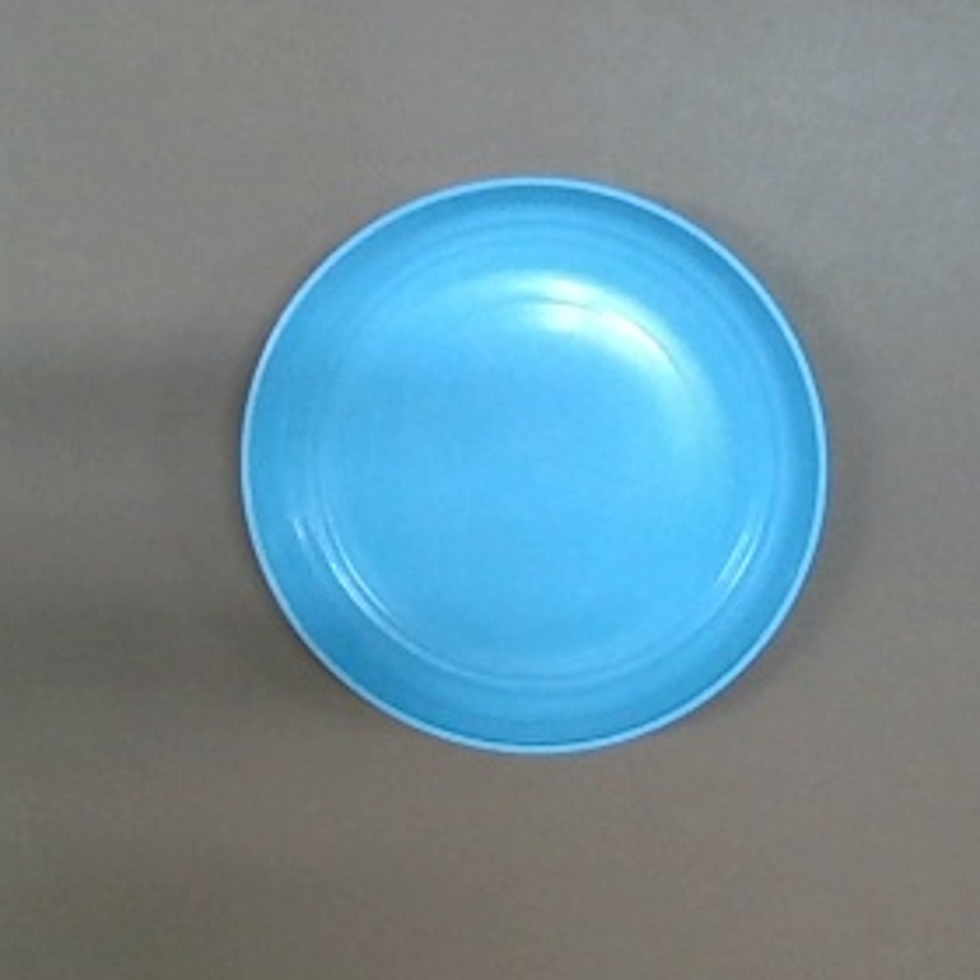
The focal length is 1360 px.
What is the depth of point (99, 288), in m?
0.469
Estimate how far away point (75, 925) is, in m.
0.518
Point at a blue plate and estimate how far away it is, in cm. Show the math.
Position in the image: (537, 439)
Edges: (243, 465), (824, 465)
Span in the image = 824 - 243 = 581 px
Real span ≈ 19.6 cm
Distance = focal length · real span / span in the image = 1360 · 19.6 / 581 = 45.9 cm
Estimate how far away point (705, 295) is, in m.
0.457
